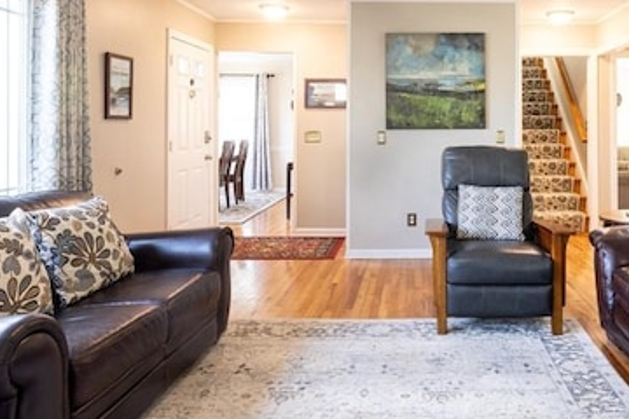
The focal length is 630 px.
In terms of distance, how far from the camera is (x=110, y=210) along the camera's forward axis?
16.5 feet

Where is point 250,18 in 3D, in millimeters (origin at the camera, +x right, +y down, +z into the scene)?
(-656, -2062, 7161)

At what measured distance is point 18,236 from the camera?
2.57m

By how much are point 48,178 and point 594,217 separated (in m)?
5.56

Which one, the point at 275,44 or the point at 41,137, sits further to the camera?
the point at 275,44

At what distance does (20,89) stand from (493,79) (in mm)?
3869

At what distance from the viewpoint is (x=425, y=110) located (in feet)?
19.5

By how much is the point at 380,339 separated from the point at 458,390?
85cm

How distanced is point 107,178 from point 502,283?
3044mm

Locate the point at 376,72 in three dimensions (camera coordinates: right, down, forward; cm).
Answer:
(60, -129, 600)

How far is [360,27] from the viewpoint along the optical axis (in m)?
6.00

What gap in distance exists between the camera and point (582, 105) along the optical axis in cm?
752

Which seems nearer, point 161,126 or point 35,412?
point 35,412

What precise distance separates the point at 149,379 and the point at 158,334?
185mm

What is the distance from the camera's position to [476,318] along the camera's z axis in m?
3.66

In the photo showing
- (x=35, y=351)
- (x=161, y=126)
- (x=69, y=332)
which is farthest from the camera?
(x=161, y=126)

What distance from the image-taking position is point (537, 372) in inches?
113

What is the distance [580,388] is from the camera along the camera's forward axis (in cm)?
266

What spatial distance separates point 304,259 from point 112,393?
391 cm

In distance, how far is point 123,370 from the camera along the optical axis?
2314 millimetres

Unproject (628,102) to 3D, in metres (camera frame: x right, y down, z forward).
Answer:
(4.17, -1.45, 7.98)

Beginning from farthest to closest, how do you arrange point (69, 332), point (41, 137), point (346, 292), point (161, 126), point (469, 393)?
point (161, 126)
point (346, 292)
point (41, 137)
point (469, 393)
point (69, 332)

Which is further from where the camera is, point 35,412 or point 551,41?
point 551,41
